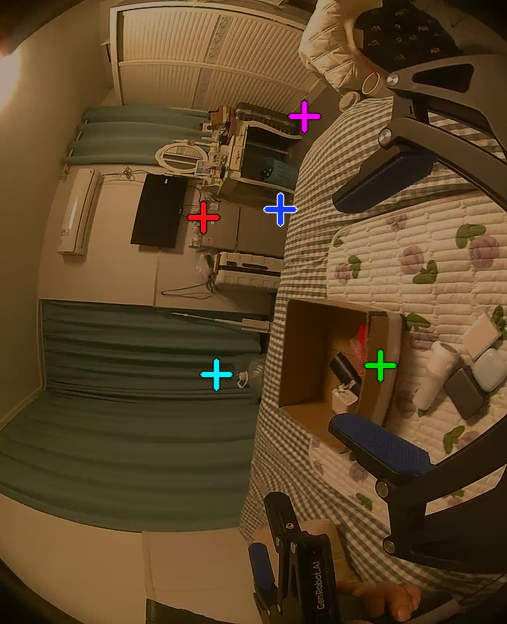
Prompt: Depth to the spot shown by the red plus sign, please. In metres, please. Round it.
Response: 1.8 m

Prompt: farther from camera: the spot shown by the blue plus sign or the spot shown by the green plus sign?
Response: the spot shown by the blue plus sign

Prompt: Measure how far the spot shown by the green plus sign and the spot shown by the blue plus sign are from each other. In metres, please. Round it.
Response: 2.3 m

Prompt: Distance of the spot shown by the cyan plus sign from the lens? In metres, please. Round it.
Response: 2.4 m

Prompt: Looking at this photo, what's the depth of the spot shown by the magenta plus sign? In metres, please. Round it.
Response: 1.8 m

